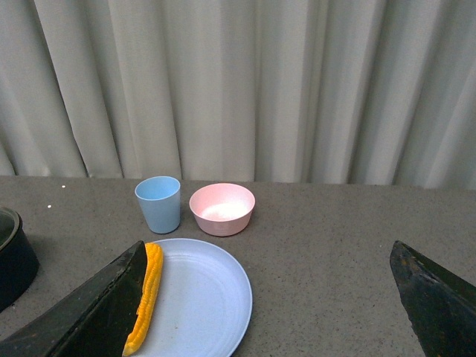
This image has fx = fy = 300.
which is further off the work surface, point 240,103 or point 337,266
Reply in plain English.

It's point 240,103.

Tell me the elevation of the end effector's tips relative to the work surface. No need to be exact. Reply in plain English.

I'd estimate 28 cm.

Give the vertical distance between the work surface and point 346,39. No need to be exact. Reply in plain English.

It's 30 cm up.

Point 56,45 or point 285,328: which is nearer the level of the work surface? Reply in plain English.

It's point 285,328.

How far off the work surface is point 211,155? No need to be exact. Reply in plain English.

Its height is 7 cm.

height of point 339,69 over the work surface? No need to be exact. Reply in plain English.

Its height is 24 cm.

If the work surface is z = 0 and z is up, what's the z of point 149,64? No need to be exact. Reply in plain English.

Its height is 26 cm.

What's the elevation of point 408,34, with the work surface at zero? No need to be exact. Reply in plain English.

Its height is 31 cm.

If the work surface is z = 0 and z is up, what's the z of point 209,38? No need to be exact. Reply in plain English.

Its height is 30 cm.

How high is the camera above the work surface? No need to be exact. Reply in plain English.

The camera is at 35 cm.

